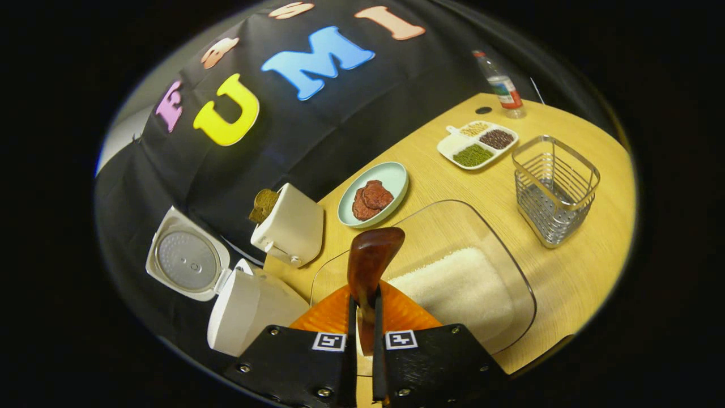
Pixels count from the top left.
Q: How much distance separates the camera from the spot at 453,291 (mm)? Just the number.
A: 190
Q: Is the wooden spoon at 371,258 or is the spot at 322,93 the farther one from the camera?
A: spot at 322,93
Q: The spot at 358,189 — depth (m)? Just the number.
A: 0.506
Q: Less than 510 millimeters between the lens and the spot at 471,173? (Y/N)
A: Y
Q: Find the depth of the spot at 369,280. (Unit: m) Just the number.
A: 0.102
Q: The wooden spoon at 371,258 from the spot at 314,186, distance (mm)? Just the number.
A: 734
